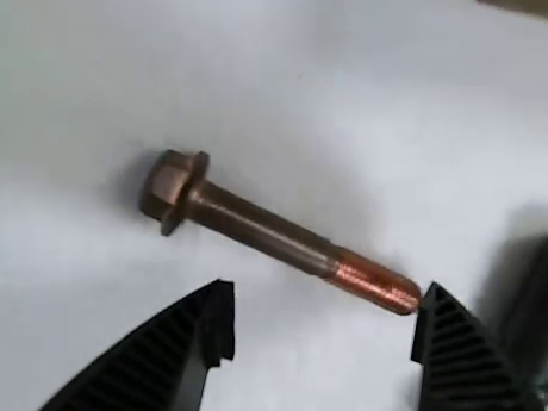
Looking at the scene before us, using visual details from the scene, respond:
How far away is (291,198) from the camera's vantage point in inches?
5.23

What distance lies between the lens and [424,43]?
0.392 feet

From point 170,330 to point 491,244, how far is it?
0.273 feet

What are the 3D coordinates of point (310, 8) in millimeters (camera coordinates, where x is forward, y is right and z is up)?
(116, 8, 42)

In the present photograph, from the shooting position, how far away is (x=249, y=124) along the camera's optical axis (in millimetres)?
126

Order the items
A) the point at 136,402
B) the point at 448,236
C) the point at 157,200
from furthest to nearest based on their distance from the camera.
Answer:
the point at 448,236 → the point at 157,200 → the point at 136,402

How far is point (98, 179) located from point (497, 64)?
9.6cm

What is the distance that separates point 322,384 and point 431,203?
2.44 inches

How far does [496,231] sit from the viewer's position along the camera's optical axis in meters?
0.137

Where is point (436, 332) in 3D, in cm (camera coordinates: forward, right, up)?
(10.7, 3.2, -2.5)

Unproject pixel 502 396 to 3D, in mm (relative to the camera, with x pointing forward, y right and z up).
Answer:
(90, 38, -32)

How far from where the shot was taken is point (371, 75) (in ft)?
0.400

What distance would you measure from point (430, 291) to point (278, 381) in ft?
0.191

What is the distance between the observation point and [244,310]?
0.145 metres

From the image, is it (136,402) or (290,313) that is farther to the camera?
(290,313)

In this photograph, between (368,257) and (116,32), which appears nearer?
(116,32)

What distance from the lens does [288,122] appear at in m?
0.126

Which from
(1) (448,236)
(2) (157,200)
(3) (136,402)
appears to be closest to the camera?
(3) (136,402)

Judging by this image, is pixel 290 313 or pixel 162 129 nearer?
pixel 162 129

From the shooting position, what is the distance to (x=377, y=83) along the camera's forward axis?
4.83 inches

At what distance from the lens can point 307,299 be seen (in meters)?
0.144

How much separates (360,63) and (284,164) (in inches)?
1.13

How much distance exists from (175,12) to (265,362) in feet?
0.313
